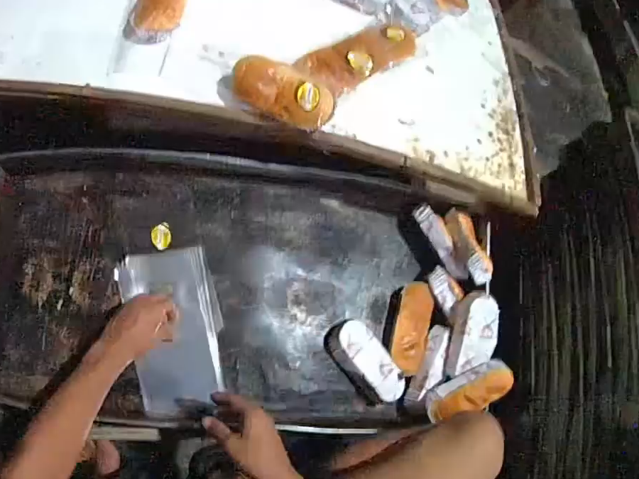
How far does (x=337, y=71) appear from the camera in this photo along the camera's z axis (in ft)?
1.885

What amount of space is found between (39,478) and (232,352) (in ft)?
1.109

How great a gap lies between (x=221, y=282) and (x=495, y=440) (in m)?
0.459

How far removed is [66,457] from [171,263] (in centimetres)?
32.9

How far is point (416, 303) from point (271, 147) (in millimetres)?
343

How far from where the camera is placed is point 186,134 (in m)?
0.679

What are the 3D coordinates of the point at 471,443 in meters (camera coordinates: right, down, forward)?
(0.220, 0.262, 0.522)

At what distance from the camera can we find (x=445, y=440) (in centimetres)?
52.1

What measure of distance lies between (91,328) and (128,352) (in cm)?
10.8

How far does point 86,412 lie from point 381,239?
1.709 ft

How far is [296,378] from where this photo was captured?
0.623 m

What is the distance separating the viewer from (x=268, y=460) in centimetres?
41.0

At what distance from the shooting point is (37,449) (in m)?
0.312

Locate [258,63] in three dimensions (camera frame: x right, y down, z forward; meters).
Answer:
(-0.069, -0.233, 0.542)

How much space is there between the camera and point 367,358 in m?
0.626

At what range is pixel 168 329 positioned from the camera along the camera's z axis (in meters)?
0.562

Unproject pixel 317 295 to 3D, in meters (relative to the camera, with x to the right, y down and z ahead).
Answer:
(-0.003, 0.085, 0.671)

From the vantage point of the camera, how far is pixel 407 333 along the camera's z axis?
0.670 metres
